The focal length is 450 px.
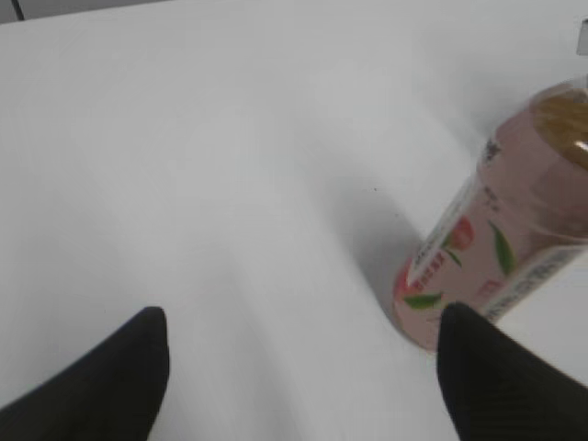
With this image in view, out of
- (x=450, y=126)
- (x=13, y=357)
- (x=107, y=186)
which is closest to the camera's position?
(x=13, y=357)

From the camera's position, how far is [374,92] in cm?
44.1

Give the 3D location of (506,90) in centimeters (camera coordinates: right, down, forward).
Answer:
(21.6, -11.7, 46.3)

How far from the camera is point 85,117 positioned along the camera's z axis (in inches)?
14.75

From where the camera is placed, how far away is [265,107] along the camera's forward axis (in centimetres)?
40.6

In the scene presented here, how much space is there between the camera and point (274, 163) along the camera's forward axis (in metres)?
0.366

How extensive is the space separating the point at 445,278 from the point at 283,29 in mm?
349

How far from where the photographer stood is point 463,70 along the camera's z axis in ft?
1.573

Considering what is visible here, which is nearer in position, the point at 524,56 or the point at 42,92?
the point at 42,92

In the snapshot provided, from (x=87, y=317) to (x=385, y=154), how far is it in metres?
0.257

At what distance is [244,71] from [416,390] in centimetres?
31.6

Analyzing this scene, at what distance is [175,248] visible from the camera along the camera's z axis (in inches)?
12.10

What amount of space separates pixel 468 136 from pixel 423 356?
21.9 centimetres

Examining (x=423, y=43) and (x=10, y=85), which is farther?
(x=423, y=43)

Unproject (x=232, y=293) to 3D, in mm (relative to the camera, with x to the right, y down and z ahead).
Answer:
(-40, 57, 292)

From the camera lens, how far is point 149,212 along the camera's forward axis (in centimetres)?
32.3

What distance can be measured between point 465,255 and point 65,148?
0.299m

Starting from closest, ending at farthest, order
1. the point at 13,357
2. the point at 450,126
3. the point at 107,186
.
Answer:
1. the point at 13,357
2. the point at 107,186
3. the point at 450,126

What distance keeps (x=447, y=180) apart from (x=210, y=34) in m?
0.279

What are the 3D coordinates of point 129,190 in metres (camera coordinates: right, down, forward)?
(-0.121, -0.011, 0.333)

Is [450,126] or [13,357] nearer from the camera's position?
[13,357]

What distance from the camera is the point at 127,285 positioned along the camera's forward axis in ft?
0.943

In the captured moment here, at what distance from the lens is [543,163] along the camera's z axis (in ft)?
0.549
